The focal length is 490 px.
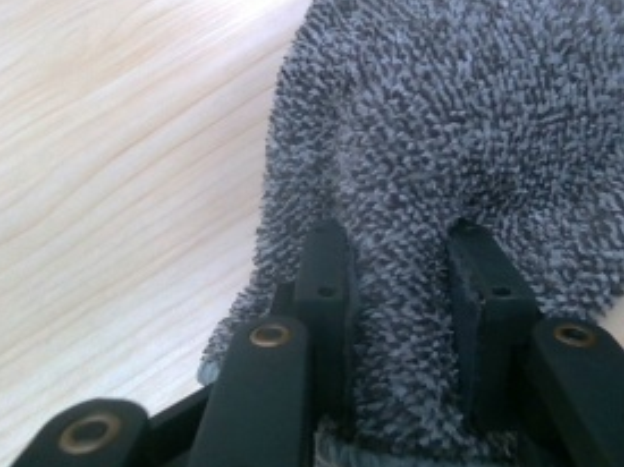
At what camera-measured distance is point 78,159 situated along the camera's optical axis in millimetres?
183

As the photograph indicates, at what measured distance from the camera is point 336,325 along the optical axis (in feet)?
0.241

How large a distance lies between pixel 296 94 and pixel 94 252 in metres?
0.098

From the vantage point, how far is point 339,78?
111 mm

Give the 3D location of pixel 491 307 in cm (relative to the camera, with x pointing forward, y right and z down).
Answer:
(6.9, 2.6, 1.1)

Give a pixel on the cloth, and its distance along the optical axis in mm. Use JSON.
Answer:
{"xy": [523, 114], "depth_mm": 94}

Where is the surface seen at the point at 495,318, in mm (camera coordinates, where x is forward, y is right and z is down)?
(70, 27, 12)

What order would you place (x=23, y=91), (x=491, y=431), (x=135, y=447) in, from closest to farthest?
(x=135, y=447), (x=491, y=431), (x=23, y=91)

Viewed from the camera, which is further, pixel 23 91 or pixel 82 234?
pixel 23 91

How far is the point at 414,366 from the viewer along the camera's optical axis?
0.085 metres

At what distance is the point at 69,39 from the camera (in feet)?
0.664

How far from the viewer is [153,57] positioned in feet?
0.639

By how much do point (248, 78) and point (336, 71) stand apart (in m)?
0.084

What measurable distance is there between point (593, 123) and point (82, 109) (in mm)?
173

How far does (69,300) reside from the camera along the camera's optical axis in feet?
0.546

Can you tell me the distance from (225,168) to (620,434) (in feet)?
0.482

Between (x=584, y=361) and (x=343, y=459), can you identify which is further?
(x=343, y=459)

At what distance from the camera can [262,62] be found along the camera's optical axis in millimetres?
189
